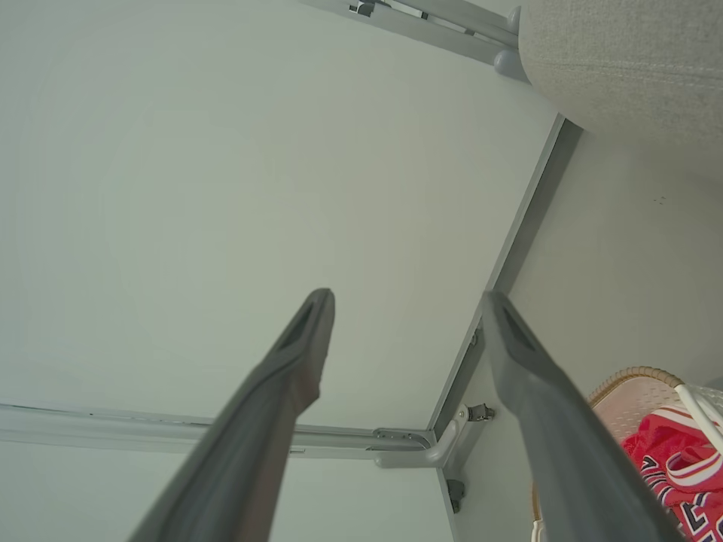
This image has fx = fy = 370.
Query: Tell me how far it is between the point at 718,170 and the point at 266,478. Give it in inches. Return JSON.
Result: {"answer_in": 11.7}
Query: Tell me how far it is between the point at 620,25 and the point at 687,272. Give it in inches. Return JSON.
Result: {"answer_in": 15.9}
Query: Tell me how far it is between the point at 190,101 and the point at 470,269. Give it in inches. Return JSON.
Result: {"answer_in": 25.2}
Query: How far into the scene is the point at 190,101, counting from the camera? Give it in inches. Return JSON.
Result: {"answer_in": 25.7}
Query: Which one is more in the foreground, the point at 651,445 or the point at 470,269? Return JSON.
Result: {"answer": "point at 651,445"}
